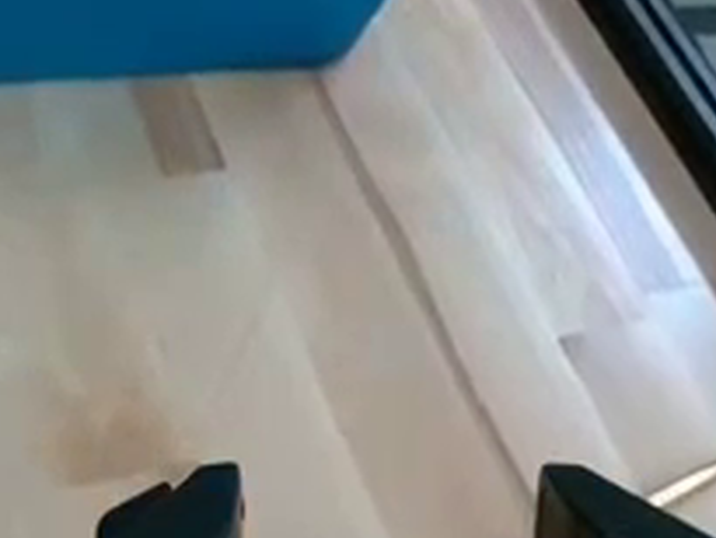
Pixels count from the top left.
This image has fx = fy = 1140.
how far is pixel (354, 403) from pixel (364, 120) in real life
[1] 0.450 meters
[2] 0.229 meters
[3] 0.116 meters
[3]

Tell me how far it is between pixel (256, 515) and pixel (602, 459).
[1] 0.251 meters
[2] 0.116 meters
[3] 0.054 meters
[2]

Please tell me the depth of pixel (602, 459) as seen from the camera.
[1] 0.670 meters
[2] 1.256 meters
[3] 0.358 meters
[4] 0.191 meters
[3]

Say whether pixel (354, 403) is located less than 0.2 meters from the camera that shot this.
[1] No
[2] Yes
[1]

